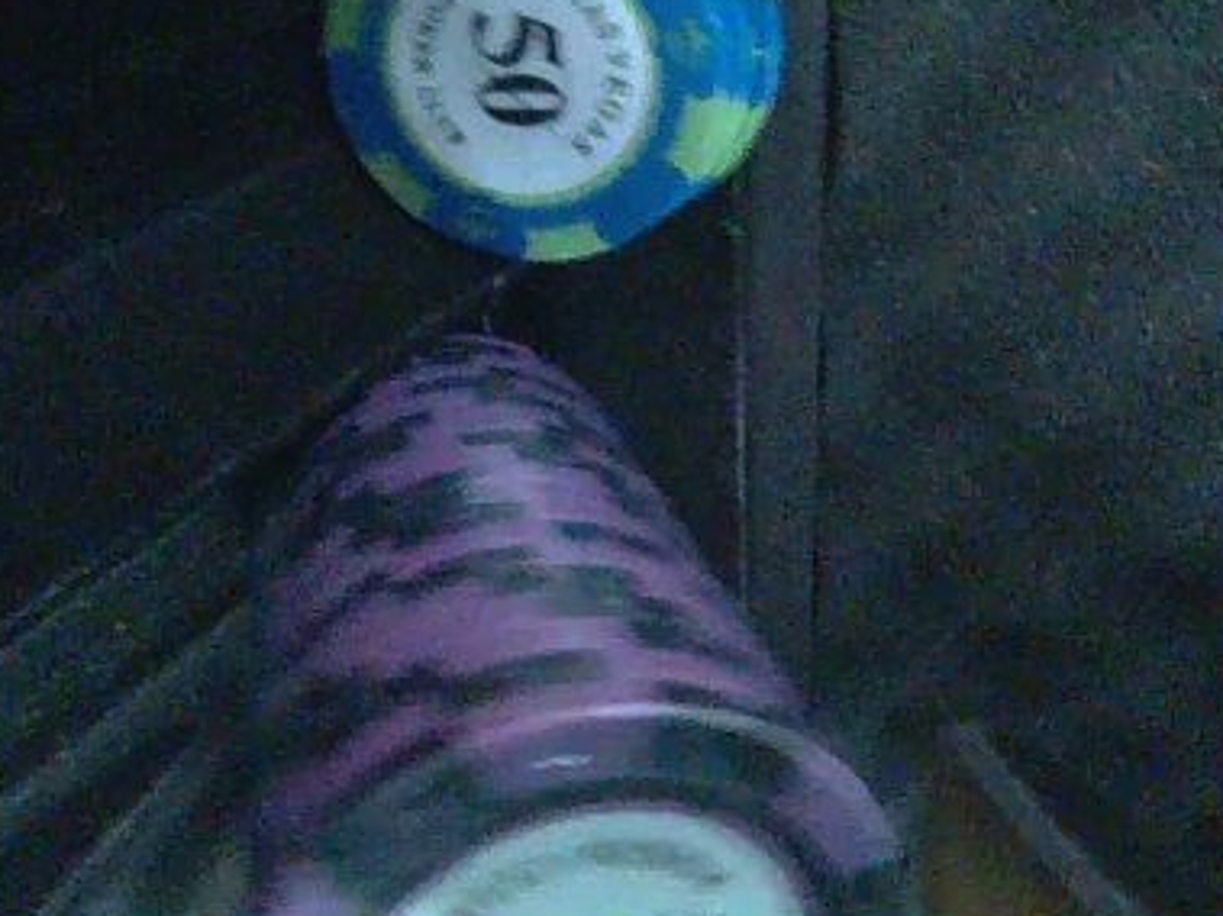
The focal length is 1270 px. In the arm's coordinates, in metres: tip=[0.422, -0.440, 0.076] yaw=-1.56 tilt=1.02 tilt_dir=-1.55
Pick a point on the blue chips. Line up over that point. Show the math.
Blue chips: at (550, 53)
Going straight down, the gripper lands at: (594, 803)
Error right in the picture ≈ 0.038 m (measured parallel to the ground, though from here the point appears left of the landing spot)
Error up in the picture ≈ 0.047 m
Picture right, in the arm's axes = (cos(yaw), sin(yaw)) = (cos(-1.56), sin(-1.56)) = (0.011, -1.000)
Picture up, in the arm's axes = (-sin(yaw), cos(yaw)) = (1.000, 0.011)
Move = error right * picture right + error up * picture up = 0.038 * (0.011, -1.000) + 0.047 * (1.000, 0.011) = (0.047, -0.037) m
Goal = tip + move = (0.422, -0.440) + (0.047, -0.037) = (0.469, -0.477) m
Length of the move = sqrt(0.047^2 + (-0.037)^2) = 0.060 m
Already lined up (within 0.02 m)? 0.060 >= 0.02, so no
